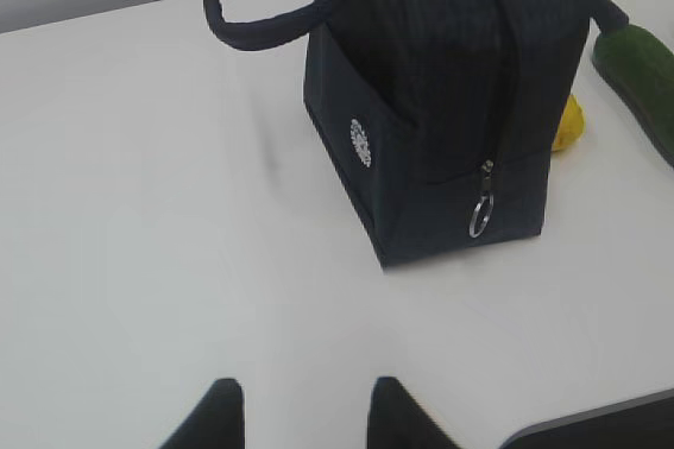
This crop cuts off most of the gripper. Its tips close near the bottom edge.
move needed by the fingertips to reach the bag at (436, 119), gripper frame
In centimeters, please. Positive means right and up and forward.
7.4, 3.5, 23.2
